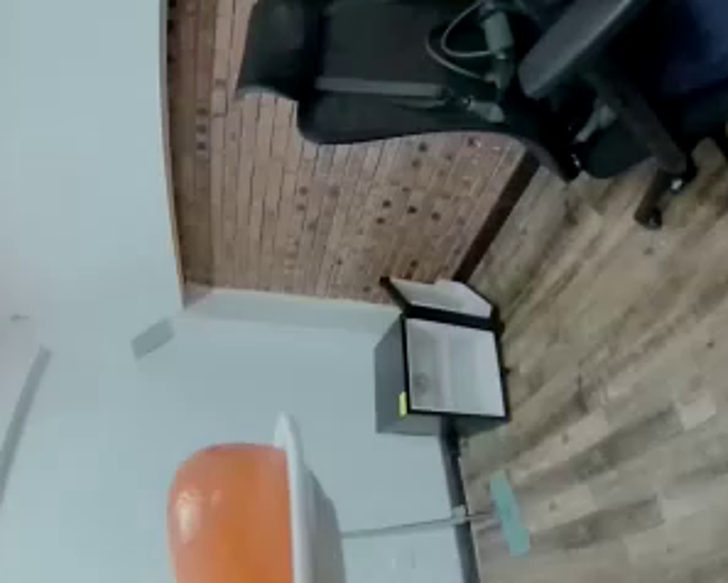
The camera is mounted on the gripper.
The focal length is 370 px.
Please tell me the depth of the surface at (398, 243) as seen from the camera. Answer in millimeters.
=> Approximately 1808 millimeters.
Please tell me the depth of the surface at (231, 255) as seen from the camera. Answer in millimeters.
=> Approximately 1754 millimeters.
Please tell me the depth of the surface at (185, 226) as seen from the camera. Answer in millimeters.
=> Approximately 1613 millimeters.
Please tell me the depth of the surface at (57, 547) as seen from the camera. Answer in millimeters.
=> Approximately 902 millimeters.
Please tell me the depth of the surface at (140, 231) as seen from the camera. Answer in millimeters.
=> Approximately 1413 millimeters.
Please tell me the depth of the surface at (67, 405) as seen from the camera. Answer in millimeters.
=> Approximately 1334 millimeters.
